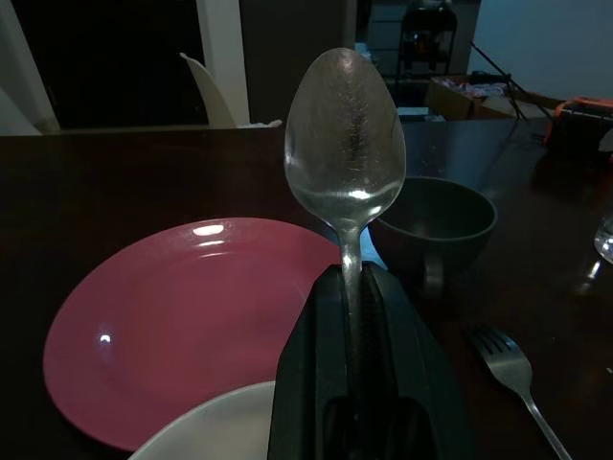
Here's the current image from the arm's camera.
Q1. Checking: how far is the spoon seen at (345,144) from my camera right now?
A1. 12.5 centimeters

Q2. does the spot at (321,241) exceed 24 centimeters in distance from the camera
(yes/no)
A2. Yes

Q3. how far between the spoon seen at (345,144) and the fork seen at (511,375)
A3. 19.6 centimeters

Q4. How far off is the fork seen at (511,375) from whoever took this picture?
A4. 23.7 centimeters

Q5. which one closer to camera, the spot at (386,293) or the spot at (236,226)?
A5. The spot at (386,293)

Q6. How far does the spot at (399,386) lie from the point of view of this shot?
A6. 6.6 centimeters

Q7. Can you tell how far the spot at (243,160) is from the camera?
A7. 55.8 centimeters

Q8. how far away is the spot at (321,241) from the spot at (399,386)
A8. 27.3 centimeters

